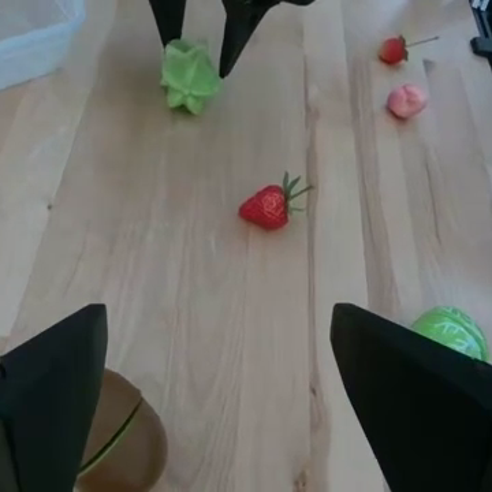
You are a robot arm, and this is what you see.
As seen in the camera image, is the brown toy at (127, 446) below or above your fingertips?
Below.
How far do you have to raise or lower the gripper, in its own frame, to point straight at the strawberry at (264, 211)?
Down: 2.5 centimeters.
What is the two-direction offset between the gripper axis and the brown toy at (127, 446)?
Left: 3.6 centimeters and down: 10.0 centimeters.
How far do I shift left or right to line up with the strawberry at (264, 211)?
Right: 4.6 centimeters.
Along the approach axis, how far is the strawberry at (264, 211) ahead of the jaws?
20.7 centimeters.
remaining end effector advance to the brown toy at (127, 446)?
6.5 centimeters.
